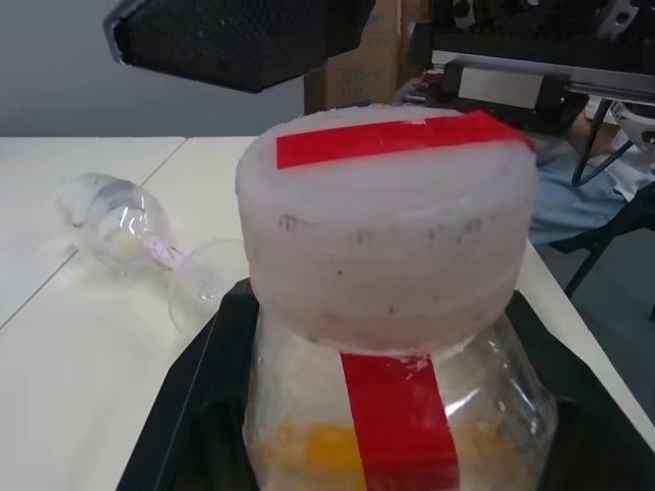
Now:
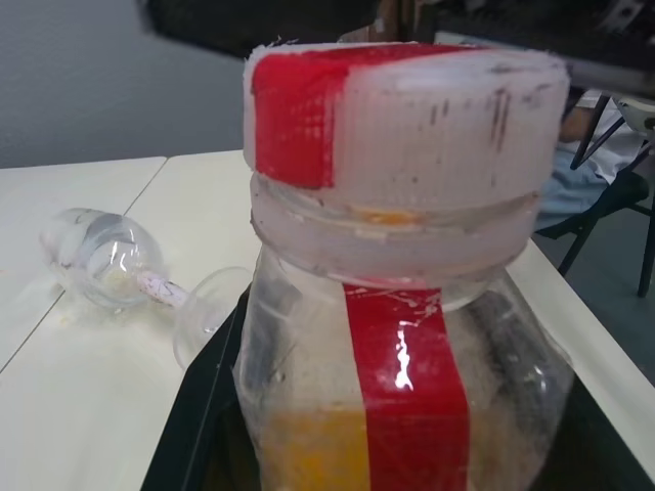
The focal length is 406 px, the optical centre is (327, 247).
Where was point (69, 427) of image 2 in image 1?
[67, 371]
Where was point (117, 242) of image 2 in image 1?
[127, 208]
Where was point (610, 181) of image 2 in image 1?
[629, 199]
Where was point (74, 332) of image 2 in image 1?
[81, 289]
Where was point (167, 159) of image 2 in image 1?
[185, 139]
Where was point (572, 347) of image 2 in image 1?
hidden
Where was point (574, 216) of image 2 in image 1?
[589, 231]
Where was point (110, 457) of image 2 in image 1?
[101, 401]
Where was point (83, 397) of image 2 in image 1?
[83, 347]
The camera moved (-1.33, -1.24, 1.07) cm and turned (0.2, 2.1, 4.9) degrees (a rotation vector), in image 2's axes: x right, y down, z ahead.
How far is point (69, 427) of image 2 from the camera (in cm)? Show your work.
Same point in image 1: (67, 371)
Lens distortion: small
Corrected for the turn = (67, 371) rotated by (-0.2, -2.1, -4.9) degrees = (57, 399)
Shift in y = 399 - 427 = -28 px
Pixels from centre = 399 - 247 = 152 px
Depth = (focal length * move down - pixels from centre * move ahead) / shift = (406 * (-1.24) - 152 * 1.07) / (-28) = (-503.44 - 162.64) / (-28) = -666.08 / (-28) = 23.8 cm
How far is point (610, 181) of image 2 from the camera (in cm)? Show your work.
Same point in image 1: (629, 199)
Lens distortion: small
Corrected for the turn = (629, 199) rotated by (-0.2, -2.1, -4.9) degrees = (601, 177)
Shift in x = 601 - 610 = -9 px, too small to triangulate
Depth by eye ~ 97.7 cm
